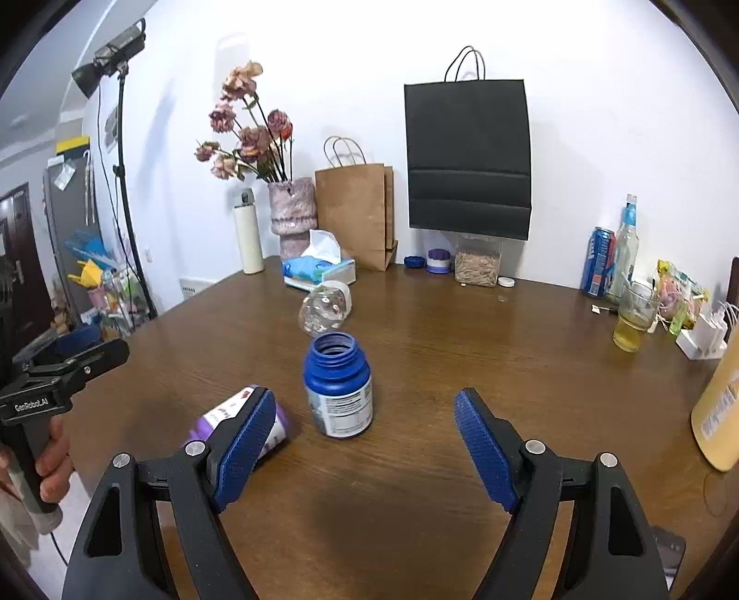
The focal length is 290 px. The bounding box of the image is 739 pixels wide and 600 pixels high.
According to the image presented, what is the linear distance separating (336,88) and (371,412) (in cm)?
76.6

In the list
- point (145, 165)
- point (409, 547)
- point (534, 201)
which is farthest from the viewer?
point (145, 165)

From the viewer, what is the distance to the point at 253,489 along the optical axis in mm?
212

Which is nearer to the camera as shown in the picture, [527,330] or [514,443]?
[514,443]

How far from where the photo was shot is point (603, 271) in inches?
18.87

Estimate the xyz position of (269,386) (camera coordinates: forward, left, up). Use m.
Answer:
(0.343, 0.123, -0.093)

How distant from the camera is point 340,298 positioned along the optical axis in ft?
1.454

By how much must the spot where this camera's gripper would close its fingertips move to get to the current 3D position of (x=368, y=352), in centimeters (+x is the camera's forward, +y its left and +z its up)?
(27.1, -0.4, -1.8)

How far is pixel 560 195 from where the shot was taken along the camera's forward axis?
0.498 metres

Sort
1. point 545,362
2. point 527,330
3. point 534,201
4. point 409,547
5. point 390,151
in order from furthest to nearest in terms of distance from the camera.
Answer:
point 390,151 → point 534,201 → point 527,330 → point 545,362 → point 409,547

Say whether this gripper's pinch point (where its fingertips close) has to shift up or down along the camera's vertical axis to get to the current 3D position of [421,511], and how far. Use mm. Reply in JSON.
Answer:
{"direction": "down", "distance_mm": 128}

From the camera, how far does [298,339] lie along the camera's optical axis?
0.439 meters

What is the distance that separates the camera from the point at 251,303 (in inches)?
22.24

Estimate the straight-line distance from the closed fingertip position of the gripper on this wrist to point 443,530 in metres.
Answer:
0.157

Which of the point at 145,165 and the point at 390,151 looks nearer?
the point at 390,151

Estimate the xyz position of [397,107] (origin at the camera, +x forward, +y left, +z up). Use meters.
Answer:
(0.553, -0.078, 0.500)

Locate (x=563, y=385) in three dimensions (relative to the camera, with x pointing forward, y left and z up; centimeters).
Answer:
(29.9, -26.1, -9.5)

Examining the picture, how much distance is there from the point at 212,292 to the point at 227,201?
1.545 feet

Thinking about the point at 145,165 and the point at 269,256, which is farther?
the point at 145,165

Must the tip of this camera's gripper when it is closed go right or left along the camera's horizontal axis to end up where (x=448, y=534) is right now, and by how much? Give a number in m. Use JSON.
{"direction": "right", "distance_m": 0.066}

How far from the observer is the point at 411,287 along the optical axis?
0.600 meters

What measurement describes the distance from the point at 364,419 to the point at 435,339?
19.7 cm

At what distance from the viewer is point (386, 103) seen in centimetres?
55.8

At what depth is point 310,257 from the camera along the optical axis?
610 mm

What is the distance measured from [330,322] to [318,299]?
0.040 metres

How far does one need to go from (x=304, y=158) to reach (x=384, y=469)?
2.568 feet

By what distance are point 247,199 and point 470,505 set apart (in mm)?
761
